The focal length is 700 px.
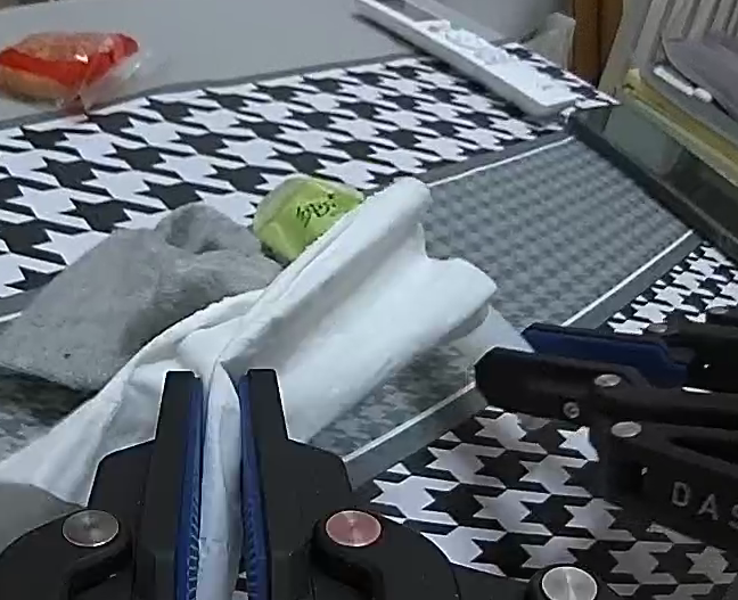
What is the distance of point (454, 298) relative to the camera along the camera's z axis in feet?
0.518

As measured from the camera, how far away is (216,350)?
126 millimetres

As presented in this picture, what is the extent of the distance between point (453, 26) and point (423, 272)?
15.66 inches

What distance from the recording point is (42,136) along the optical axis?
0.304 m

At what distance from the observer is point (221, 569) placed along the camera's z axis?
0.111m

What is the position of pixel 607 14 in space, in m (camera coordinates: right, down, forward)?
(0.862, -0.935, 2.182)

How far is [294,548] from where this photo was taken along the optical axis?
0.082 meters

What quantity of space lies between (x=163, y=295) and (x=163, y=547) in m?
0.152

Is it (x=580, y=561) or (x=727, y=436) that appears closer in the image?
(x=727, y=436)

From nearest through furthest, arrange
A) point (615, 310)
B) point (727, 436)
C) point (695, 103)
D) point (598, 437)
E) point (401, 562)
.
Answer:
point (401, 562) → point (727, 436) → point (598, 437) → point (615, 310) → point (695, 103)

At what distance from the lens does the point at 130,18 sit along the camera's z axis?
1.401 ft

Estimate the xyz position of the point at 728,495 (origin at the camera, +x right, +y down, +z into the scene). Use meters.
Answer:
(0.072, 0.040, 0.122)

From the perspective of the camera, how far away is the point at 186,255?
0.771 ft

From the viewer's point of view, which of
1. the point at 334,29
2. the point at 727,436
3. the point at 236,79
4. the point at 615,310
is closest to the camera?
the point at 727,436

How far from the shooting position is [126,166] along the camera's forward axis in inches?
11.95

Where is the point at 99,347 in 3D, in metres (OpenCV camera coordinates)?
(-0.082, 0.016, 0.206)

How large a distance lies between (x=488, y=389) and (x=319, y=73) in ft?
0.921

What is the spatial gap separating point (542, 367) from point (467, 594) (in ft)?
0.411

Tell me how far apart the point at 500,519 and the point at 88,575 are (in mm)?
167

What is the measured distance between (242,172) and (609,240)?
7.63 inches

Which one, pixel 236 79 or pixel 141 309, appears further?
pixel 236 79

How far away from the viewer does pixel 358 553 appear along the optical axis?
7.8 cm

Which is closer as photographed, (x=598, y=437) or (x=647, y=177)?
(x=598, y=437)
